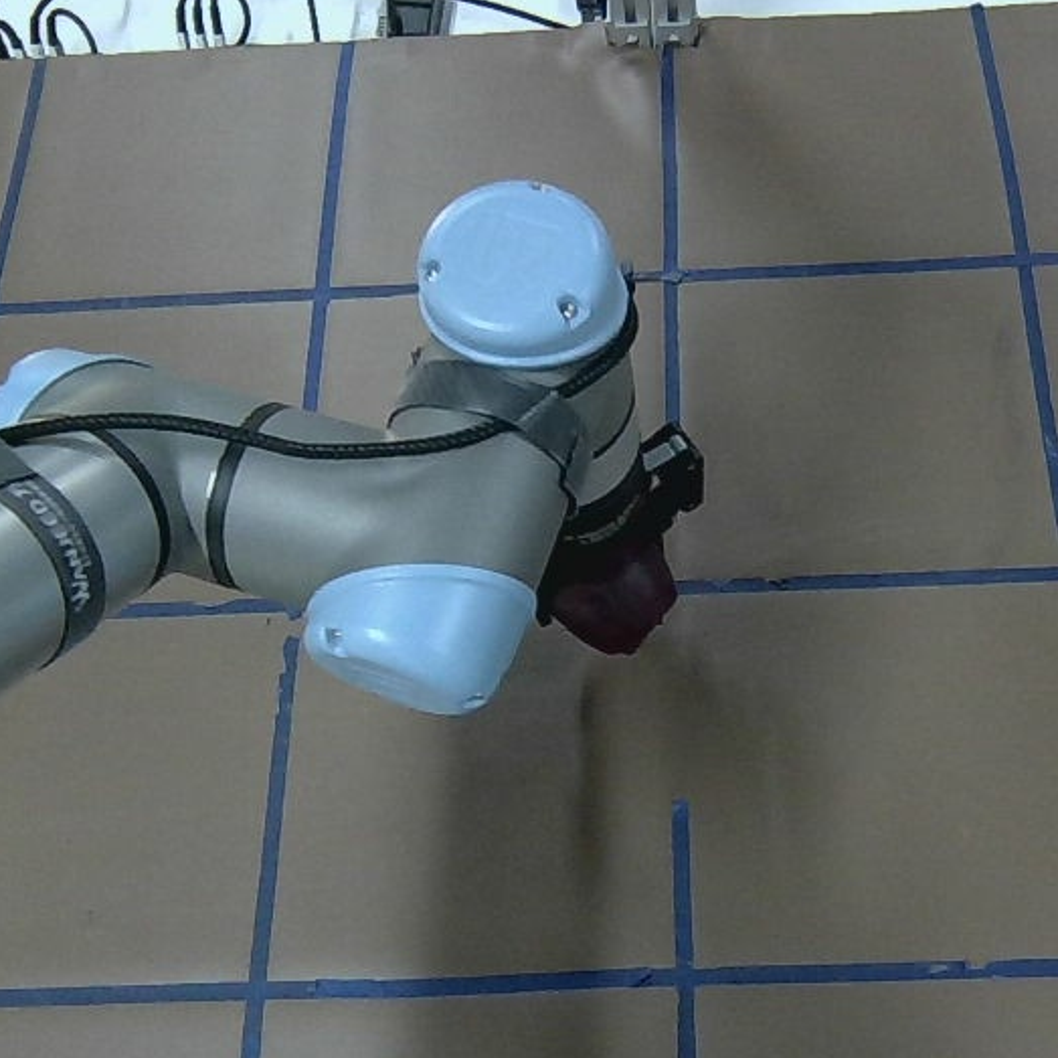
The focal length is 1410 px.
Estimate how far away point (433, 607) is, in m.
0.498
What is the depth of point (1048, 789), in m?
0.819
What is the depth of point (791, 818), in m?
0.823
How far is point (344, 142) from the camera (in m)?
1.047
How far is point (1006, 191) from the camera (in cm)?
99.4
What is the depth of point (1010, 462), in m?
0.907
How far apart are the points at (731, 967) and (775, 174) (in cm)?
55.9
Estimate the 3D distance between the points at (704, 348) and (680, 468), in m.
0.237
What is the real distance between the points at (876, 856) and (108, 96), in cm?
81.5
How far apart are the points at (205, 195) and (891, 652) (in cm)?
60.2
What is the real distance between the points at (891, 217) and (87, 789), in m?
0.651
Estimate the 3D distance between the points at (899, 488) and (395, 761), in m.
0.359
